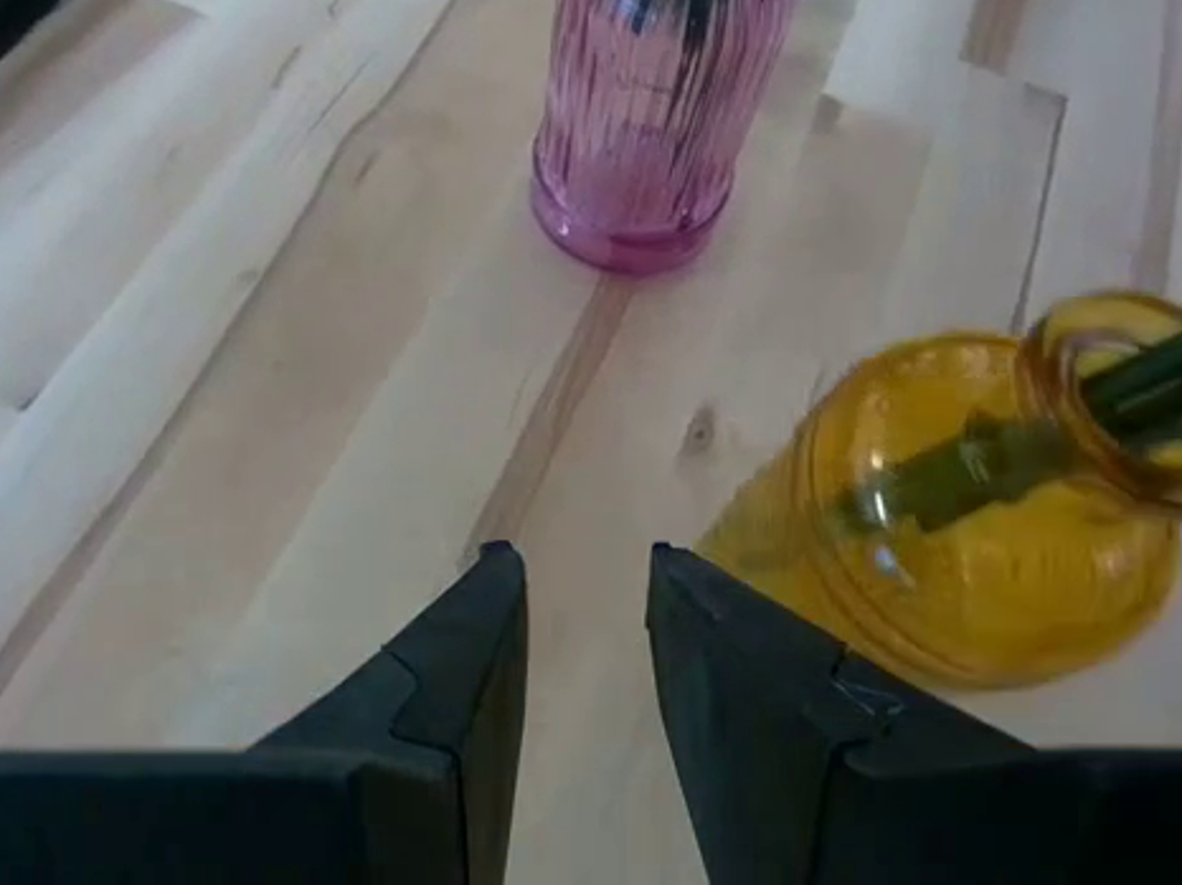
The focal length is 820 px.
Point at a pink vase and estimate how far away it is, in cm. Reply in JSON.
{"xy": [670, 36], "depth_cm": 19.6}
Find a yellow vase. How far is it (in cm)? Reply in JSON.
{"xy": [993, 597], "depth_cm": 13.8}
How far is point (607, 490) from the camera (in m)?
0.23
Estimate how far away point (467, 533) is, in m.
0.23
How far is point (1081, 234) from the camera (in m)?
0.28
